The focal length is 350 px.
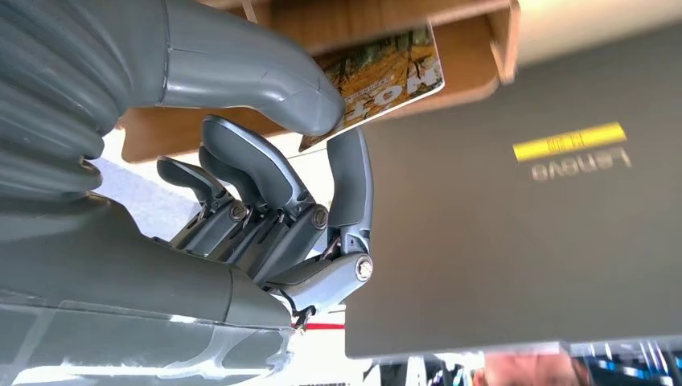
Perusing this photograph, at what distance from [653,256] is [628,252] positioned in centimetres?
1.1

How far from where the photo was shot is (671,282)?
17.9cm

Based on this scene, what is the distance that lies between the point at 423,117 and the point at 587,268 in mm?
180

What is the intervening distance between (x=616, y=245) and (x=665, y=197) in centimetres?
4.4

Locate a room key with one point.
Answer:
(378,80)

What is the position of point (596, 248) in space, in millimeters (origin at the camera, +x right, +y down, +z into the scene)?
(151, 30, 202)

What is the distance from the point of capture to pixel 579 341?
17.8 centimetres

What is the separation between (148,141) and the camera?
0.18 m

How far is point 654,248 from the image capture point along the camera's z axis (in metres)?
0.19

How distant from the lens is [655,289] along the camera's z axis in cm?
18.0

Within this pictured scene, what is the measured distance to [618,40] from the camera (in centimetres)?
29.1

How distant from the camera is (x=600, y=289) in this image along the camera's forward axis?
0.19 metres

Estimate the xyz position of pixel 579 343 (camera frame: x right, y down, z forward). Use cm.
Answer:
(12.4, 7.6, 17.8)

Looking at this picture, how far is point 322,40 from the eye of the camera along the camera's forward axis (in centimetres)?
14.8
